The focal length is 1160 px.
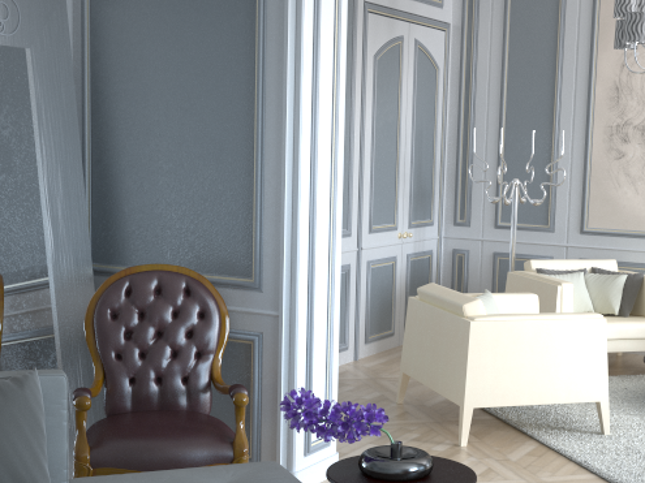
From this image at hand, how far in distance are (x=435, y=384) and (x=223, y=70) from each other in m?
1.83

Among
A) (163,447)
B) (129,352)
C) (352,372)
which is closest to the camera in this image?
(163,447)

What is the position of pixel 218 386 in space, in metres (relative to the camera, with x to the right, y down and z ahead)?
(-0.37, 0.51, 4.09)

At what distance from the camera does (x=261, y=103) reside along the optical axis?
13.6 ft

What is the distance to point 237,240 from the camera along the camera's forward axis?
4.25 m

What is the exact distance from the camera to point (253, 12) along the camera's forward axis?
415cm

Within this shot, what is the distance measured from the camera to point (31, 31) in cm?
426

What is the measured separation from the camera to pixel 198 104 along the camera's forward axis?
169 inches

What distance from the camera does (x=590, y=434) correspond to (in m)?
5.10

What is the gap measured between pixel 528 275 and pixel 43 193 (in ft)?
10.6

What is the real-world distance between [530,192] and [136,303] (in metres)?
3.96

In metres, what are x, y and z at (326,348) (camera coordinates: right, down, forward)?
(0.02, 0.40, 4.36)

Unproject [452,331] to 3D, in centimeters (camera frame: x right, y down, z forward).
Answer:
(58, 40, 507)

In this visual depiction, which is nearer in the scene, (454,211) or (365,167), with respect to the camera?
(365,167)

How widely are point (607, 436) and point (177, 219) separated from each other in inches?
84.9

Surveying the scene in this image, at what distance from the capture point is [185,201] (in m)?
4.35

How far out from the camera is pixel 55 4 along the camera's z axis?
14.3 ft

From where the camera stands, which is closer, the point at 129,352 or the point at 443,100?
the point at 129,352

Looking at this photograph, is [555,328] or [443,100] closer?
[555,328]

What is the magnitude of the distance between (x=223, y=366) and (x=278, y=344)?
258 millimetres

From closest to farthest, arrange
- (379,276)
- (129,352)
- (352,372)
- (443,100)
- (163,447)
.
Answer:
(163,447) < (129,352) < (352,372) < (379,276) < (443,100)

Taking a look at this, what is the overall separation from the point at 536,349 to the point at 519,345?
8 cm

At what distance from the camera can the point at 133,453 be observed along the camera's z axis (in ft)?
12.1
